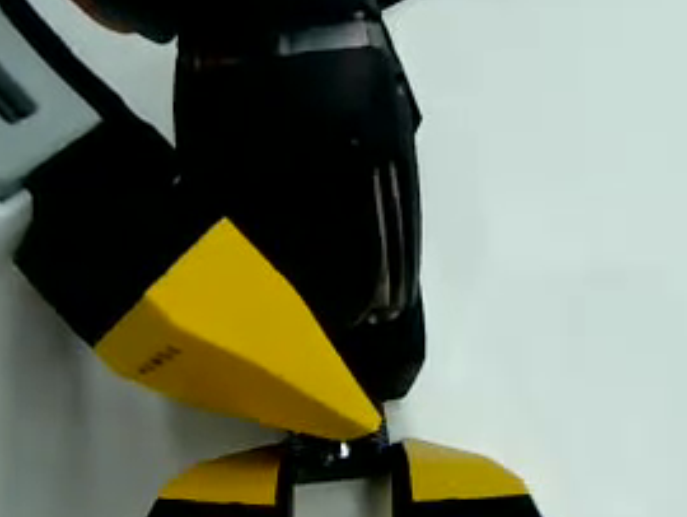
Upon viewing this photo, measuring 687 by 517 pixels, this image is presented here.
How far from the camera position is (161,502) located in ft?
0.267

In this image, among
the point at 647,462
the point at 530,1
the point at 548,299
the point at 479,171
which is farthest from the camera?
the point at 530,1

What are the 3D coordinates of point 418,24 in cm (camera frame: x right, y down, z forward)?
(3.4, -10.6, 22.7)

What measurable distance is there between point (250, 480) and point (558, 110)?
172 millimetres

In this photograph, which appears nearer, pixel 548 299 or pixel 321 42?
pixel 321 42

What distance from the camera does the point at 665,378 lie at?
13.4 cm

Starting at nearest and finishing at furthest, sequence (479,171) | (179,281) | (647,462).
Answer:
(179,281) < (647,462) < (479,171)

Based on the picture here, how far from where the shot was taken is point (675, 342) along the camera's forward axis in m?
0.139

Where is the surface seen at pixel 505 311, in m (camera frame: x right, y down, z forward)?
(0.046, 0.016, 0.150)

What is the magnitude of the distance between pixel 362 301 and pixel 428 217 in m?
0.074

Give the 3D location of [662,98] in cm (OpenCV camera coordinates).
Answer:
(13.9, -6.6, 19.5)

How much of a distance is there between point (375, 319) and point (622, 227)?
10.3 cm

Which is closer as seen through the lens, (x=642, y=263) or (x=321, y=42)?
(x=321, y=42)

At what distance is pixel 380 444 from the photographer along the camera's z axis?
122 mm

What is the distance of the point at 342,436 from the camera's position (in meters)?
0.096

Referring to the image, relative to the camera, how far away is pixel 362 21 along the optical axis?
0.093 metres

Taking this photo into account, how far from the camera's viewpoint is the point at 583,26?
0.224 metres

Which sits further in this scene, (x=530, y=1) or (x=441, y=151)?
(x=530, y=1)

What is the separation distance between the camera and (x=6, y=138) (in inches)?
2.47

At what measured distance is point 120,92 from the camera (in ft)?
0.697

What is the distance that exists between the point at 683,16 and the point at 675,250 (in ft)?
0.546

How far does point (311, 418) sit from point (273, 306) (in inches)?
0.86
